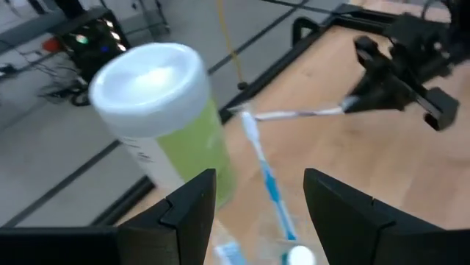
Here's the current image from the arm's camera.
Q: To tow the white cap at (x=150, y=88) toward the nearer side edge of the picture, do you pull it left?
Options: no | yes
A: yes
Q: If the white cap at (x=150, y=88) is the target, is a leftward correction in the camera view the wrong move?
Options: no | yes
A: no
